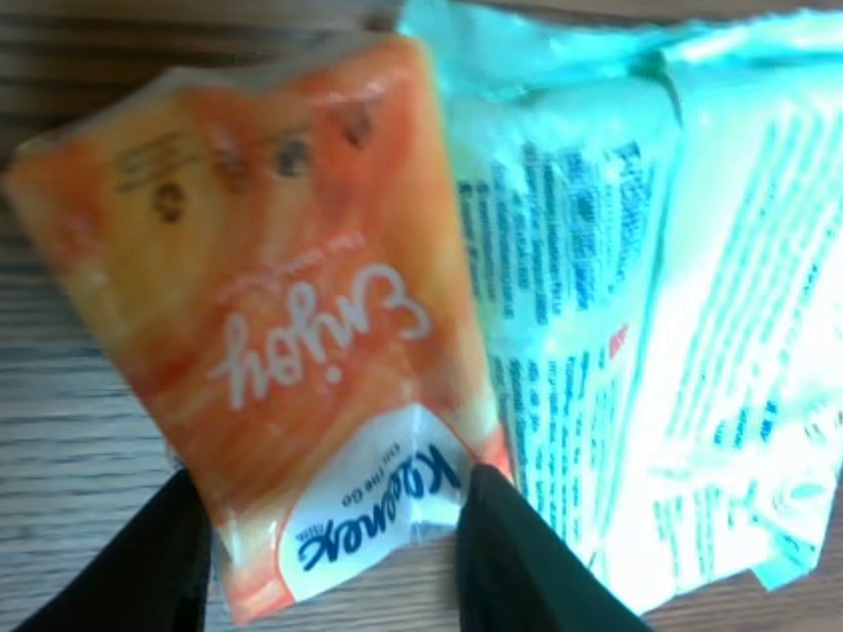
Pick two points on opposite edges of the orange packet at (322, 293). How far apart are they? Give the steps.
Real size ≈ 4.4 cm
Endpoints: (133, 389), (459, 224)
Apparent size = sqrt((459 - 133)^2 + (389 - 224)^2) = 365 px
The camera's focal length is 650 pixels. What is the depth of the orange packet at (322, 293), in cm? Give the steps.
Depth = focal length * real size / apparent size = 650 * 4.4 / 365 = 7.8 cm
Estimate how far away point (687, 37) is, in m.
0.100
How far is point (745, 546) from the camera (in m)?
0.132
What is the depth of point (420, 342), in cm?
8.3
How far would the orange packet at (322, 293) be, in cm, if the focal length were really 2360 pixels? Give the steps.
Depth = focal length * real size / apparent size = 2360 * 4.4 / 365 = 28.4 cm
